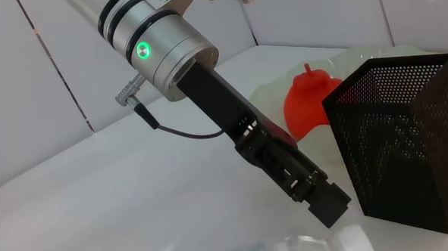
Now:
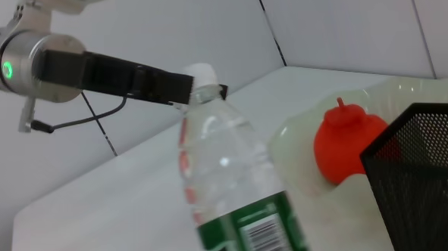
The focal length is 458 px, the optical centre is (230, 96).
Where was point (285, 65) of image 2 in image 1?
[257, 44]
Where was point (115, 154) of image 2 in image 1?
[93, 131]
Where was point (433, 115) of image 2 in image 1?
[387, 68]
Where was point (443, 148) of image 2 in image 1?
[394, 97]
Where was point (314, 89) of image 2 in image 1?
[284, 64]
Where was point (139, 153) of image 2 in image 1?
[117, 129]
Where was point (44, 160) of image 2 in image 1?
[22, 138]
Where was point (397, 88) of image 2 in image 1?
[359, 57]
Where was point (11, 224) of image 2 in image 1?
out of view
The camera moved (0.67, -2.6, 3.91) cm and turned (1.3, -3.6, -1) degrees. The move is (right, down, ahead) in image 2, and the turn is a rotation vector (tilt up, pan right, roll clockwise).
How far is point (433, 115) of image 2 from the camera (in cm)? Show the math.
Same point in image 1: (387, 68)
Lens distortion: small
With the camera's turn undone = (387, 68) rotated by (-1.3, 3.6, 1) degrees = (420, 81)
Shift in y = 81 - 115 = -34 px
Pixels from centre = 81 - 96 = -15 px
Depth = (focal length * move down - pixels from centre * move ahead) / shift = (458 * (-2.6) - (-15) * 3.91) / (-34) = (-1190.8 - (-58.65)) / (-34) = -1132.15 / (-34) = 33.3 cm
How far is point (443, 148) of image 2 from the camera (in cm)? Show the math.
Same point in image 1: (394, 97)
Lens distortion: small
With the camera's turn undone = (394, 97) rotated by (-1.3, 3.6, 1) degrees = (427, 111)
Shift in y = 111 - 148 = -37 px
Pixels from centre = 111 - 96 = 15 px
Depth = (focal length * move down - pixels from centre * move ahead) / shift = (458 * (-2.6) - 15 * 3.91) / (-37) = (-1190.8 - 58.65) / (-37) = -1249.45 / (-37) = 33.8 cm
